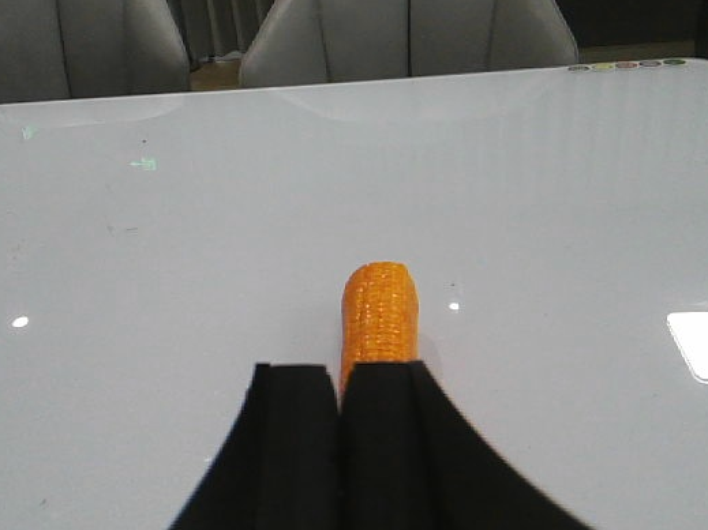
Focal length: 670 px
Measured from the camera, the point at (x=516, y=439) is 33.8 centimetres away.
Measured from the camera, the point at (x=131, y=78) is 112.8 centimetres away.
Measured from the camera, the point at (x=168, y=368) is 40.0 centimetres away.
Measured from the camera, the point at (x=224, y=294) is 46.3 centimetres away.
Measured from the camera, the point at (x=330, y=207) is 56.5 centimetres away.
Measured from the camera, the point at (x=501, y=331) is 40.9 centimetres away.
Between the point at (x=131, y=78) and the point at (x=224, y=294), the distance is 80.2 centimetres.
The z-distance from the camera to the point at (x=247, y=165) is 65.7 centimetres.
